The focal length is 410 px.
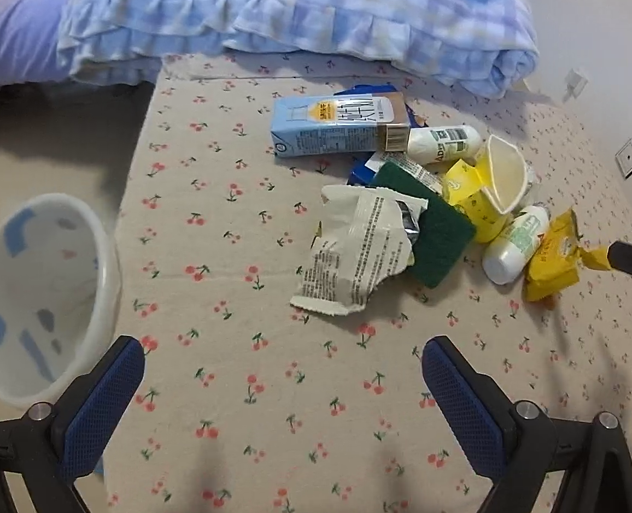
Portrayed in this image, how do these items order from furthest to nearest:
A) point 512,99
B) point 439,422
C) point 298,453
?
1. point 512,99
2. point 439,422
3. point 298,453

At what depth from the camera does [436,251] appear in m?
0.236

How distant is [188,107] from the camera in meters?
0.312

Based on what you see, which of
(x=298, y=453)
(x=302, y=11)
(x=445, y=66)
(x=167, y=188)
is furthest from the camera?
(x=445, y=66)

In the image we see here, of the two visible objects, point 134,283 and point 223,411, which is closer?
point 223,411

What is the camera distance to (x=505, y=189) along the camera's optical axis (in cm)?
25.8

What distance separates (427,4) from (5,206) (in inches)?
35.21

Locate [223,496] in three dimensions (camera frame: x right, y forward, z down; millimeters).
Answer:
(-52, 164, 148)

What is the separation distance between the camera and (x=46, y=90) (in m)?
0.609

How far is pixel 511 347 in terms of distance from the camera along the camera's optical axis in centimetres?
25.0

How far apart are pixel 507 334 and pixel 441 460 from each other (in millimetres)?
123

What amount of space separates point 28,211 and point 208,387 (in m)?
0.234

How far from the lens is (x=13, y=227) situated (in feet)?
0.740

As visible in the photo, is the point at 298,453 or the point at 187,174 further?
the point at 187,174

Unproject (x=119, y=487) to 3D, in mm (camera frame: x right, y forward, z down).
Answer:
(-119, 149, 148)

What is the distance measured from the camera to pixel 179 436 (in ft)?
0.580

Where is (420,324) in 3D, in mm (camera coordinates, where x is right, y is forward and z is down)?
(80, 245, 52)

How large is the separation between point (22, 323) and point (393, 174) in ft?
1.294

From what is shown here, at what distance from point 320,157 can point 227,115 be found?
0.348 ft

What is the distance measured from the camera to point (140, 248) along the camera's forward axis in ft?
0.758

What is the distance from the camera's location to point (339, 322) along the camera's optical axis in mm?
235

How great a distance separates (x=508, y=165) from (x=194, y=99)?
327 mm

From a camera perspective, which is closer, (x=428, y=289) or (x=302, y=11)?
(x=428, y=289)
